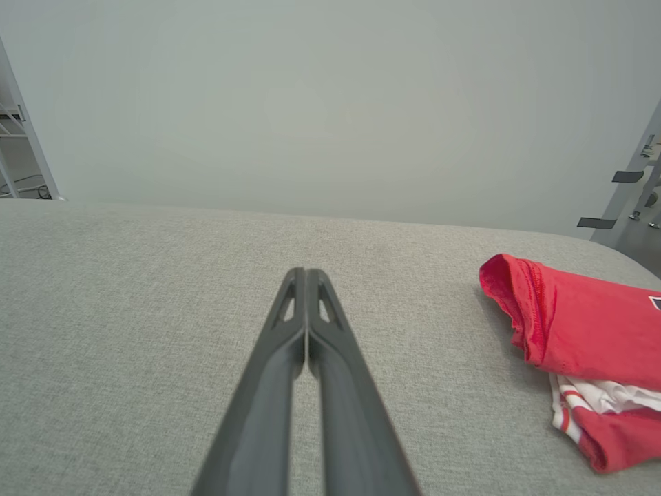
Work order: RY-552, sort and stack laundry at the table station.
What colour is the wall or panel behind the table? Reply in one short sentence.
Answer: It is a pale grey-white.
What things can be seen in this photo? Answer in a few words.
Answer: Gripper fingers, a stack of cloth items, a table surface, a plain wall or panel
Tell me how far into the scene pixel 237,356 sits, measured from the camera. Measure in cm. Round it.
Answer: 24
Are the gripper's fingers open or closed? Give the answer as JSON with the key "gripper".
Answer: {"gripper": "closed"}
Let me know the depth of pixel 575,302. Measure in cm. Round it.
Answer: 27
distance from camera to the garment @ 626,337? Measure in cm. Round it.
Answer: 25
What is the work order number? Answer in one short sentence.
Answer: The work order number is RY-552.
